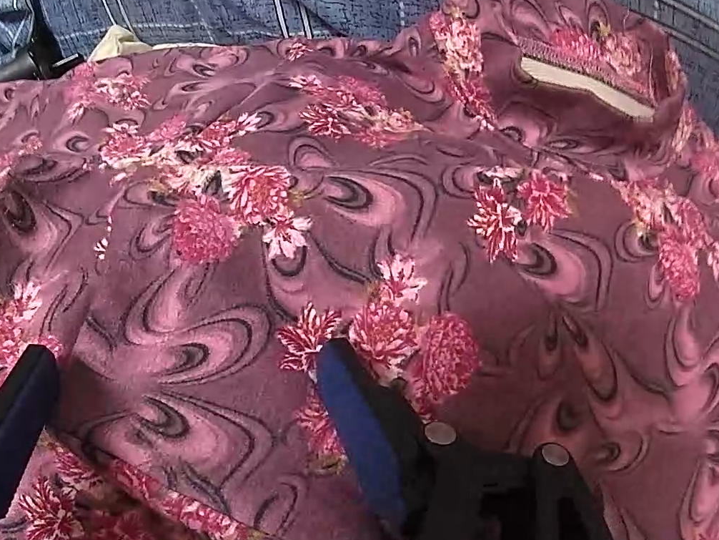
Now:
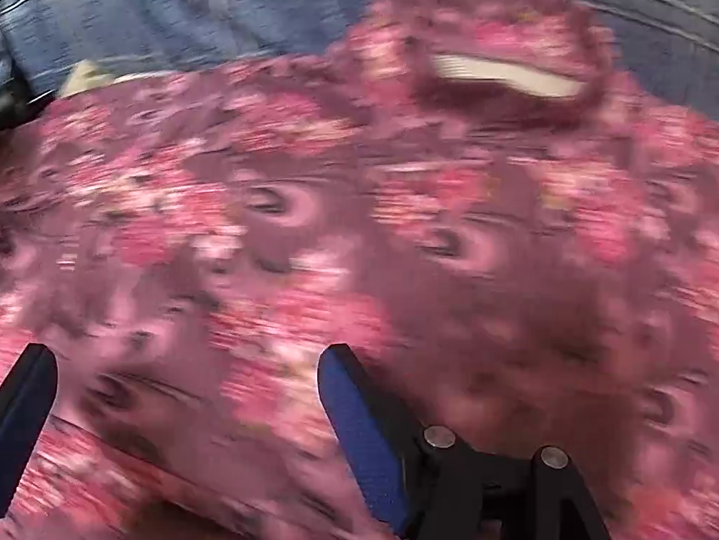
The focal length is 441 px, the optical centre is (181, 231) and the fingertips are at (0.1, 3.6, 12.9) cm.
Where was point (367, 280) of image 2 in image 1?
[450, 295]
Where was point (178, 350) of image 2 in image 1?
[237, 367]
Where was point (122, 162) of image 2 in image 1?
[162, 135]
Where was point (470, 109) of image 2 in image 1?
[547, 117]
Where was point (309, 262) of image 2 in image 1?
[389, 270]
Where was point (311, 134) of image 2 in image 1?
[378, 125]
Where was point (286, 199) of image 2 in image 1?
[364, 193]
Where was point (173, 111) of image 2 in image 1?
[220, 84]
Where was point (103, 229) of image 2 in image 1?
[143, 211]
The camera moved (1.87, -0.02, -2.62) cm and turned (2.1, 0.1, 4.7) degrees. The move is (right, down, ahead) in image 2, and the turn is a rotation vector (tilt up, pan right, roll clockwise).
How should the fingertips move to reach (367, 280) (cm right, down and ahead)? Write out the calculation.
In image 1: (450, 295)
Lens distortion: too large to triangulate
Depth ≈ 13.3 cm
Right of the camera ≈ 6.0 cm
Down from the camera ≈ 1.6 cm
From the fingertips = (right, down, depth) - fingertips = (6.0, 1.6, 13.3) - (0.1, 3.6, 12.9) = (5.9, -2.0, 0.4) cm
Would the fingertips close on that exact spot? no
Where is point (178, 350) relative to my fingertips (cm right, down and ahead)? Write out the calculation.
In image 1: (237, 367)
Lens distortion: small
Without the rotation = (237, 367) rotated by (-2.1, -0.1, -4.7) degrees = (249, 380)
Parallax in x = 249 - 178 = 71 px
Pixels from centre = 249 - 181 = 68 px
Depth = (focal length × move right - pixels from centre × move ahead) / parallax = (441 × 1.87 - 68 × (-2.62)) / 71 = (824.67 - (-178.16)) / 71 = 1002.83 / 71 = 14.1 cm
Right of the camera = (x - centre x) × depth / focal length = (178 - 181) × 14.1 / 441 = -0.1 cm
Down from the camera = (y - centre y) × depth / focal length = (350 - 231) × 14.1 / 441 = 3.8 cm
From the fingertips = (right, down, depth) - fingertips = (-0.1, 3.8, 14.1) - (0.1, 3.6, 12.9) = (-0.2, 0.2, 1.2) cm
Would the fingertips close on that exact spot? maybe
